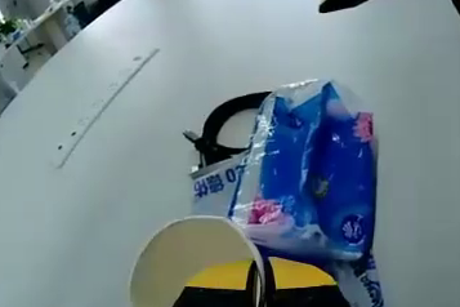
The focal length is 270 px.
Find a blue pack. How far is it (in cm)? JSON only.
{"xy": [304, 198], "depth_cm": 17.7}
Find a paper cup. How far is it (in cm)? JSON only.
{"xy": [192, 245], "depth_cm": 12.1}
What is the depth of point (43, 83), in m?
0.603
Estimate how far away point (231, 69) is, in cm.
38.1
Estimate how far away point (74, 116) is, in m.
0.419
